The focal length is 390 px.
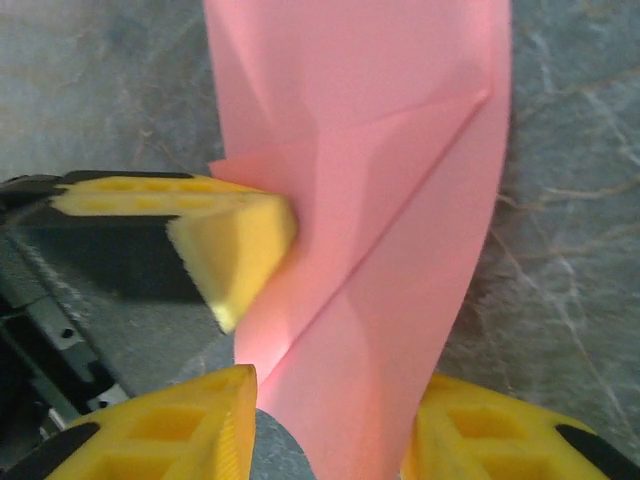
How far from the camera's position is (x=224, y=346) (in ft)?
0.541

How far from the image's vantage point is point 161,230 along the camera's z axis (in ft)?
0.302

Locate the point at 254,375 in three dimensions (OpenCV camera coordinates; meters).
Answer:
(-0.016, 0.032, 0.091)

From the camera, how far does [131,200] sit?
10.6cm

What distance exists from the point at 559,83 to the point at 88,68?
0.831 feet

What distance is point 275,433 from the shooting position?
5.75 inches

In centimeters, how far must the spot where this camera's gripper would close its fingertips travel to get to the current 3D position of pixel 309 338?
3.4

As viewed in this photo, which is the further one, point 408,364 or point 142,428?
point 408,364

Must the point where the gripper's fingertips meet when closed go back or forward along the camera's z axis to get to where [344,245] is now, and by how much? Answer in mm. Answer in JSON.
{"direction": "forward", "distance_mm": 20}

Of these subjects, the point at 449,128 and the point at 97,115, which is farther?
the point at 97,115

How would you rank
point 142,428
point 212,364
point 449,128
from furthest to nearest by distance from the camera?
point 212,364
point 449,128
point 142,428

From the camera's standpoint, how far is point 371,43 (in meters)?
0.101

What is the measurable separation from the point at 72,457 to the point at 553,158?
0.318 ft

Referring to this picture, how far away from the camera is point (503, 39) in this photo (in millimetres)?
81

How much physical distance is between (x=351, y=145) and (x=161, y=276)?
0.061 m

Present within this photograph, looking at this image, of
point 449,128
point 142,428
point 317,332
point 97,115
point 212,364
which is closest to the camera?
point 142,428

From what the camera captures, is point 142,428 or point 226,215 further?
point 226,215

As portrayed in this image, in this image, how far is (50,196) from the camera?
0.348ft

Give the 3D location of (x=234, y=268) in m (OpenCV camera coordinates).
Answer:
(-0.024, 0.009, 0.105)

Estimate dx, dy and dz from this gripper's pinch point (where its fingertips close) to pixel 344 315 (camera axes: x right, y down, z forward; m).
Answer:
(0.006, -0.012, 0.022)

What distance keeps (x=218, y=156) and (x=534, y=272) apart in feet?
0.386

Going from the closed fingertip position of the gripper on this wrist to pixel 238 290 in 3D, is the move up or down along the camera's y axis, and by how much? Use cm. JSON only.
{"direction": "up", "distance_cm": 2.1}

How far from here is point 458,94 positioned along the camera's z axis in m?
0.088

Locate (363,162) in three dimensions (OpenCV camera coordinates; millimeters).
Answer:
(11, -20, 107)

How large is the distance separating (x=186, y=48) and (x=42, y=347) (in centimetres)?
12.2

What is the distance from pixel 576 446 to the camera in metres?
0.058

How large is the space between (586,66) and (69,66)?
29.2cm
